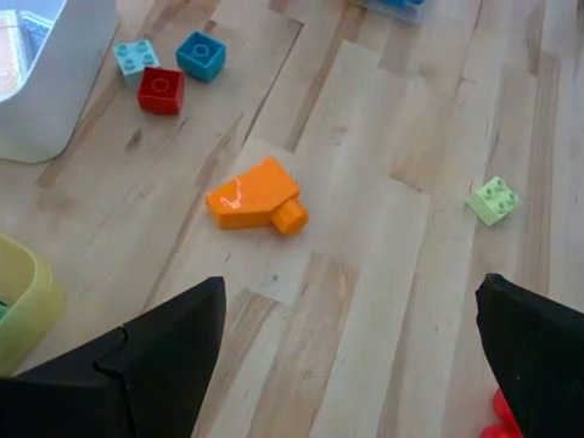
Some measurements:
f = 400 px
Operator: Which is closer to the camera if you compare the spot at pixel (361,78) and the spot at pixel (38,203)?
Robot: spot at pixel (38,203)
